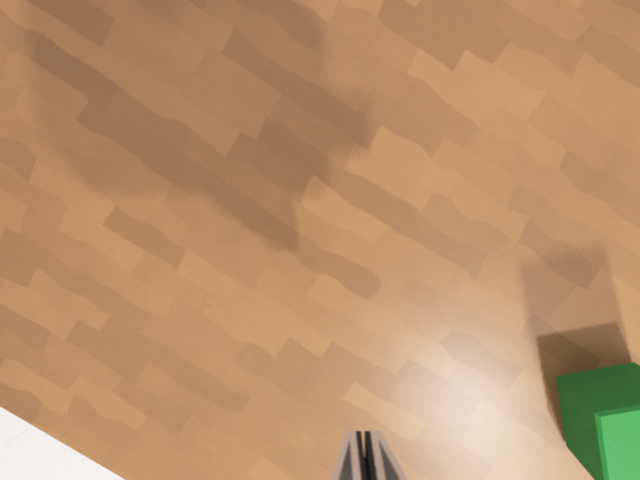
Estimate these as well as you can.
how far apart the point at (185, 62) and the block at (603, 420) 22.4 cm.
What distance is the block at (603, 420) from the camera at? 17.8 cm.
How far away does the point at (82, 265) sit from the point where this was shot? 21.4 cm.
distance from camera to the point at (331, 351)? 21.6 cm.
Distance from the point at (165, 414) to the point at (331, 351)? 8.7 cm.
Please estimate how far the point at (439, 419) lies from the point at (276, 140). 15.0 cm.
